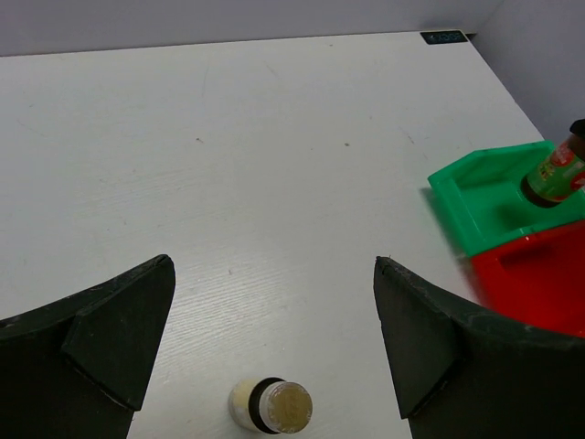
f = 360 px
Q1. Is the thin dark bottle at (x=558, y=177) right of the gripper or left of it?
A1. right

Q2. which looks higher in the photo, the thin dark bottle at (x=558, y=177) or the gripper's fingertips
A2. the thin dark bottle at (x=558, y=177)

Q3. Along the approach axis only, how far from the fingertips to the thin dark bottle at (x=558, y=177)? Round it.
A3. 9 inches

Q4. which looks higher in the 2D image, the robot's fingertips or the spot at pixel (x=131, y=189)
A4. the spot at pixel (x=131, y=189)

